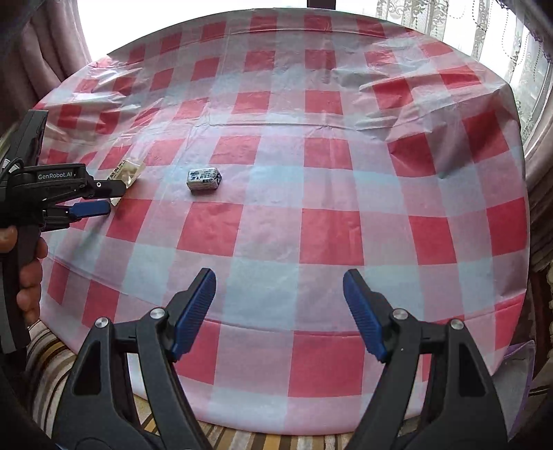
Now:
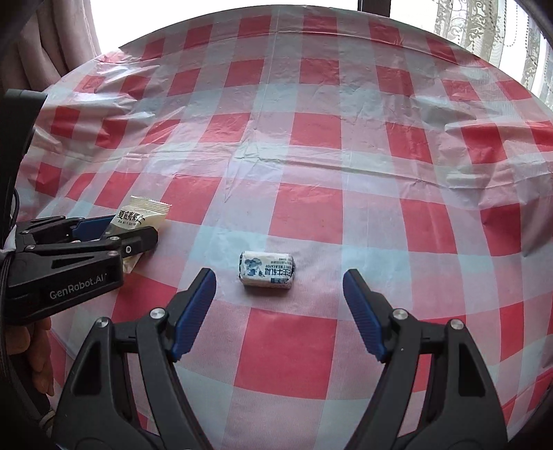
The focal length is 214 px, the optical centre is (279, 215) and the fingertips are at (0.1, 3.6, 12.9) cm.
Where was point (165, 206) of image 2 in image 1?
[146, 160]
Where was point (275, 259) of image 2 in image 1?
[206, 170]
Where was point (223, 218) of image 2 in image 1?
[182, 159]
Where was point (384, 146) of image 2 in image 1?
[301, 107]
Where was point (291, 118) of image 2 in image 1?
[235, 97]
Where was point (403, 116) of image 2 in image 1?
[321, 84]
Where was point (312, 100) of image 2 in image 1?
[251, 82]
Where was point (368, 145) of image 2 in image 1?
[288, 108]
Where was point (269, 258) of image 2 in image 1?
[203, 170]
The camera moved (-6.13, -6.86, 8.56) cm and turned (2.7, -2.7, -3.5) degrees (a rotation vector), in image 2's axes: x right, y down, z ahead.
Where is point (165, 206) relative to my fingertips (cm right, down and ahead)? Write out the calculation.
Same point in image 1: (146, 160)
Lens distortion: too large to triangulate
Depth ≈ 16.4 cm
Right of the camera ≈ -9.8 cm
Down from the camera ≈ -0.7 cm
Offset = (right, down, depth) - fingertips = (-9.8, -0.7, 16.4) - (0.1, 3.6, 12.9) = (-9.9, -4.3, 3.5) cm
Is that point where the fingertips would close? no
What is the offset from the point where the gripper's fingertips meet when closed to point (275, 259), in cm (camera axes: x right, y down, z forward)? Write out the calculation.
Same point in image 1: (206, 170)
Lens distortion: small
With the camera's turn undone = (206, 170) rotated by (-2.7, 2.7, 3.5) degrees = (220, 177)
Disparity in y = 177 - 259 = -82 px
Pixels from centre = 177 - 215 = -38 px
Depth = (focal length * move down - pixels from centre * move ahead) / disparity = (214 * (-6.86) - (-38) * 8.56) / (-82) = (-1468.04 - (-325.28)) / (-82) = -1142.76 / (-82) = 13.9 cm
Right of the camera = (x - centre x) * depth / focal length = (275 - 279) * 13.9 / 214 = -0.3 cm
Down from the camera = (y - centre y) * depth / focal length = (259 - 215) * 13.9 / 214 = 2.9 cm
Offset = (right, down, depth) - fingertips = (-0.3, 2.9, 13.9) - (0.1, 3.6, 12.9) = (-0.4, -0.7, 1.0) cm
Is that point where the fingertips would close? maybe
